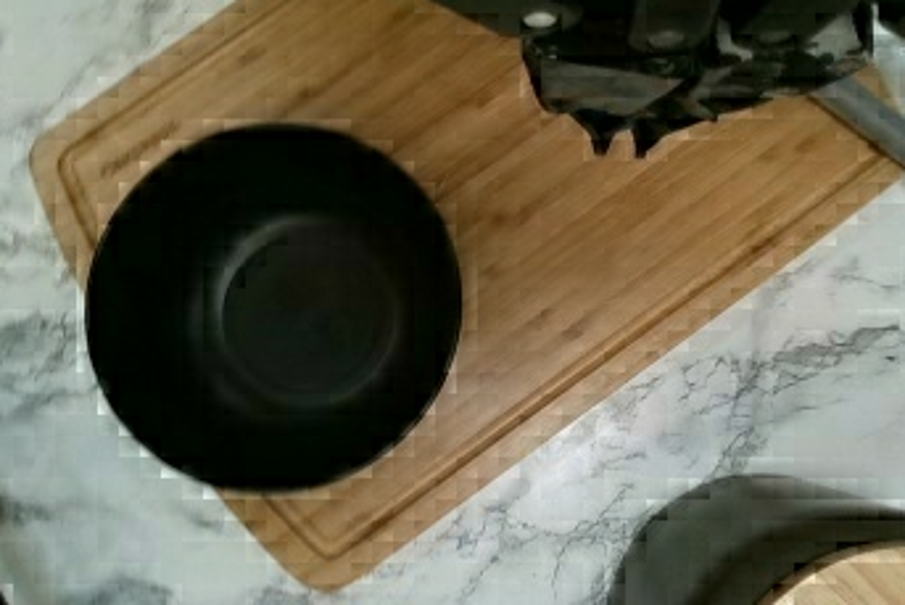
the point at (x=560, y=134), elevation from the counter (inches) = 0.7
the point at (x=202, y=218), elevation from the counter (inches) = 1.9
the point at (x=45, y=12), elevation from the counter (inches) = 0.0
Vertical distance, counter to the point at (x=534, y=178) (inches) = 0.7
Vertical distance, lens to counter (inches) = 17.5
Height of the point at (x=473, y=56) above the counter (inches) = 0.7
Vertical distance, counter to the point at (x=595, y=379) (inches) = 0.6
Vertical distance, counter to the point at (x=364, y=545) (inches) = 0.8
